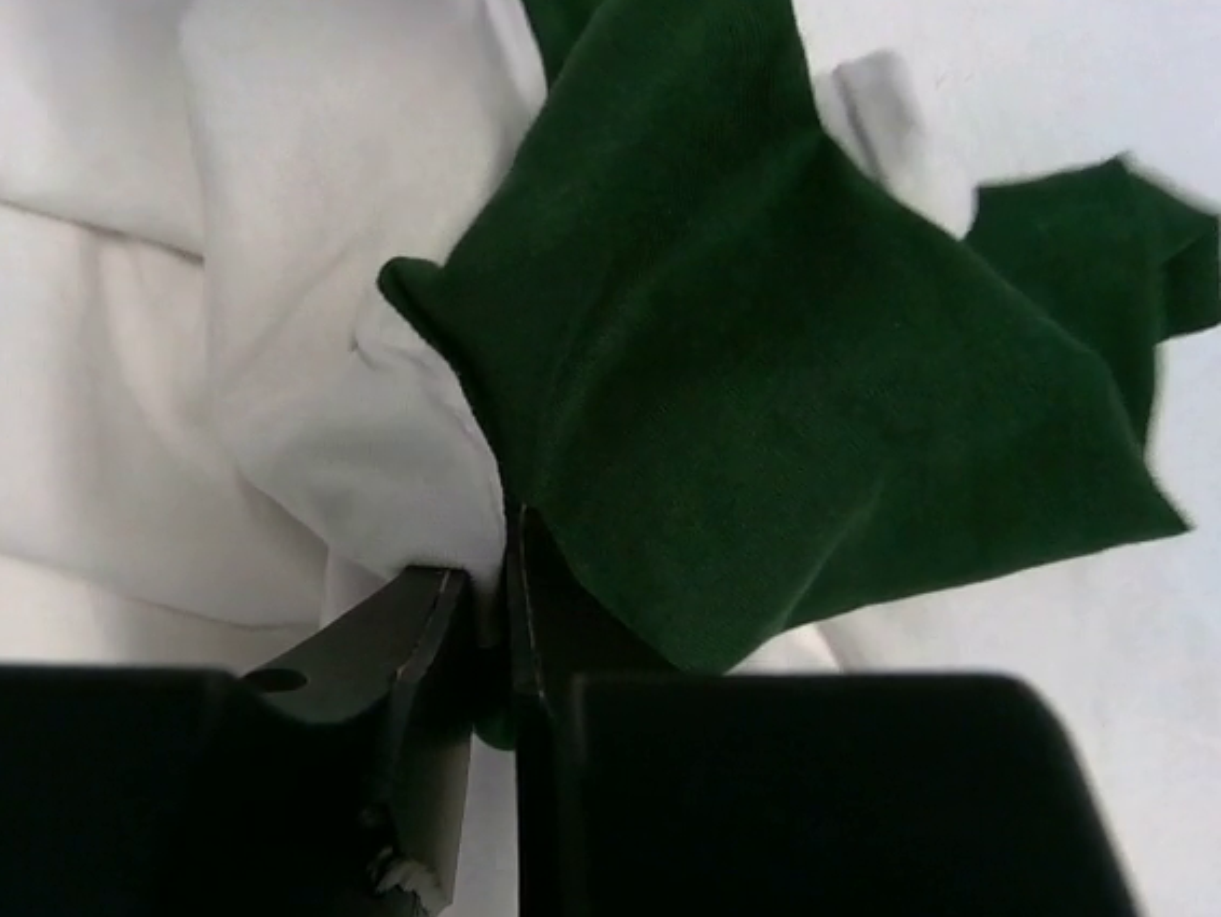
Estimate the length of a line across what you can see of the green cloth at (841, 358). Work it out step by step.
Real size ≈ 12.1 cm
Edges: (541, 114), (1082, 554)
Apparent size = √((1082 − 541)² + (554 − 114)²) = 697 px
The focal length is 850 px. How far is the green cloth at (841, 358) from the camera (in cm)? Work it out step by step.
Depth = focal length × real size / apparent size = 850 × 12.1 / 697 = 14.8 cm
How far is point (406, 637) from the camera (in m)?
0.088
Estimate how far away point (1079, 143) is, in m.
0.202
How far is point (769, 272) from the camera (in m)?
0.145
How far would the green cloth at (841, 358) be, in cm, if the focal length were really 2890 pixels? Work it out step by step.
Depth = focal length × real size / apparent size = 2890 × 12.1 / 697 = 50.2 cm
